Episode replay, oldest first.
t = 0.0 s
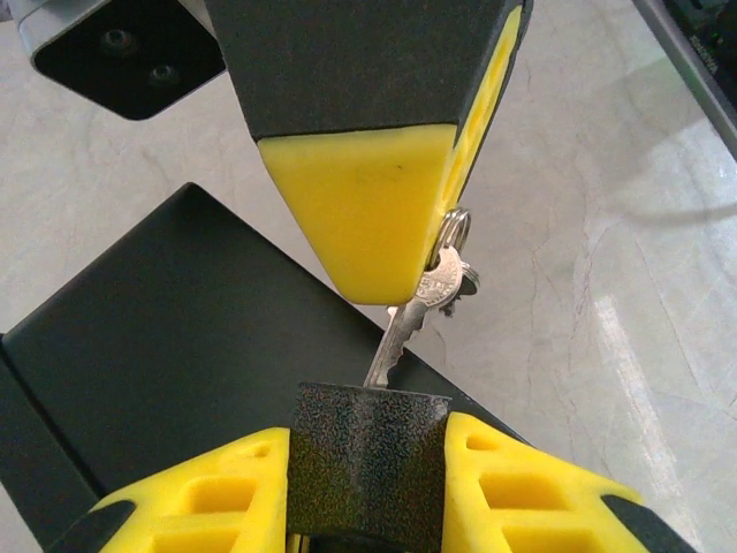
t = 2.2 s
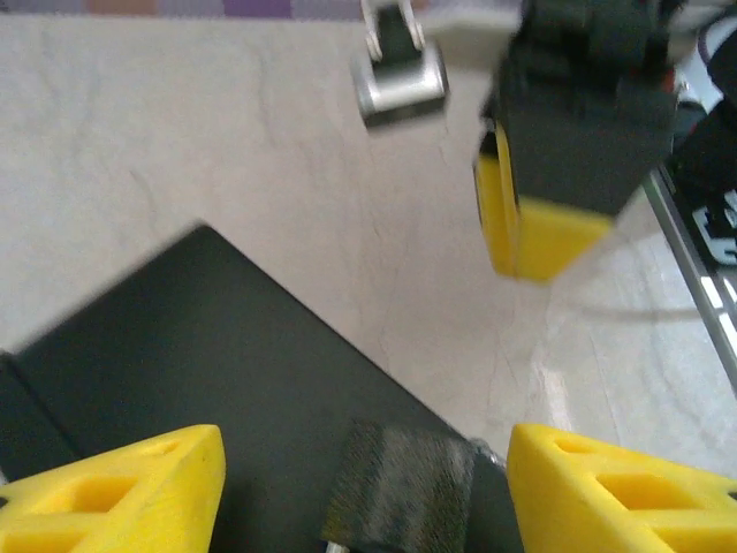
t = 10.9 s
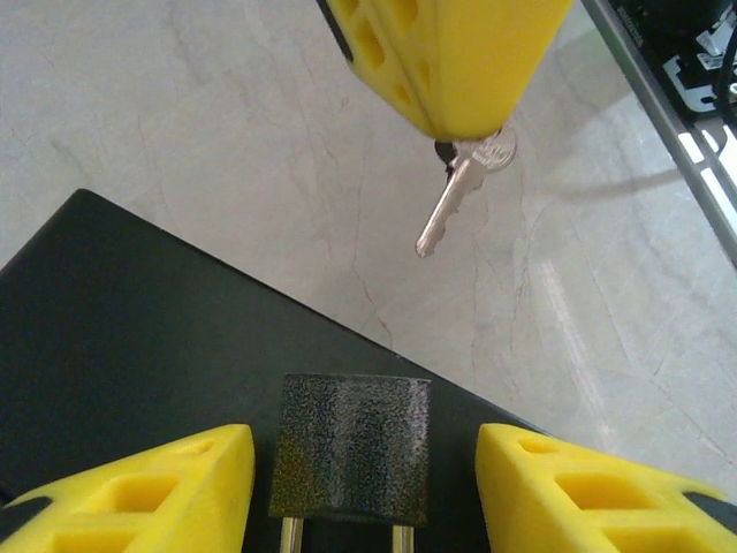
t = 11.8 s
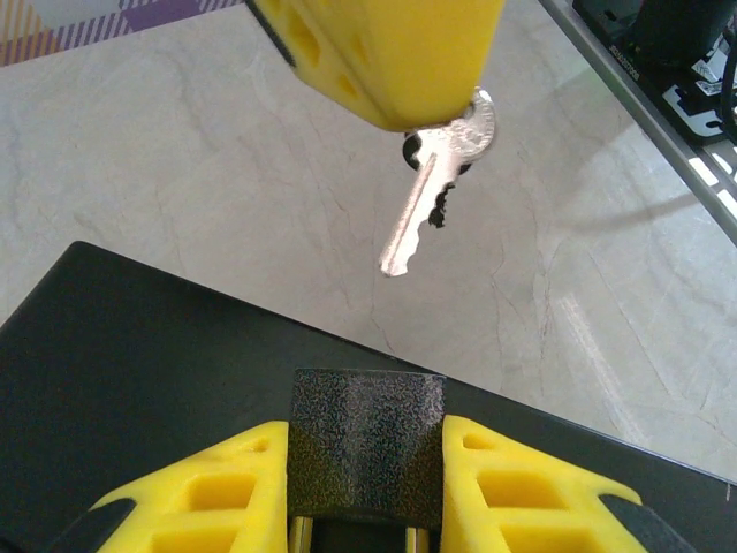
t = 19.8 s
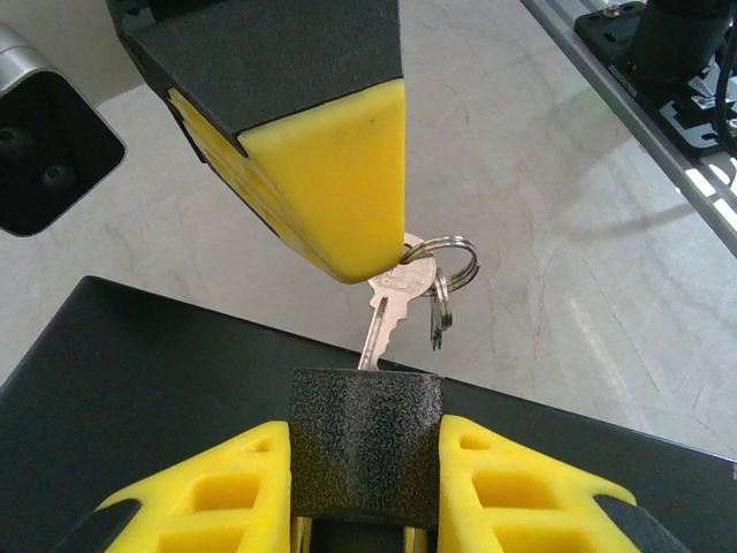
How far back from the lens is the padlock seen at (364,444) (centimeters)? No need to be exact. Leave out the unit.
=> 9
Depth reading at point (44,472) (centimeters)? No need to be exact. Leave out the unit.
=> 11
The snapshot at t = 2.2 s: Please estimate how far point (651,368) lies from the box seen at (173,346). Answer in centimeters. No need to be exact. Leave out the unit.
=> 32
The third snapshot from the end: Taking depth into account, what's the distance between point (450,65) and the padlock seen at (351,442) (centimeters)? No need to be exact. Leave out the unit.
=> 7
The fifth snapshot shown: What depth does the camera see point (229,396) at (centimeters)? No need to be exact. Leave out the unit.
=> 12
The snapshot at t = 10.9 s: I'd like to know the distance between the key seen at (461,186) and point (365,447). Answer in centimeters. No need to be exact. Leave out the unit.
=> 6
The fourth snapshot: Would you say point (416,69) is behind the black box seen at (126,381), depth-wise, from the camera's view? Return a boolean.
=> False
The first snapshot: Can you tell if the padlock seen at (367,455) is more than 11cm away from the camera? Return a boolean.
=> False
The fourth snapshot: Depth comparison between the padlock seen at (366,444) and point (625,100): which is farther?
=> point (625,100)
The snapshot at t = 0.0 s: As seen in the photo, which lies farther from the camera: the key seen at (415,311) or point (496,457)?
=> key seen at (415,311)
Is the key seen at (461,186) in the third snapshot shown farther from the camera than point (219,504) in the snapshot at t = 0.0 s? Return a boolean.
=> True
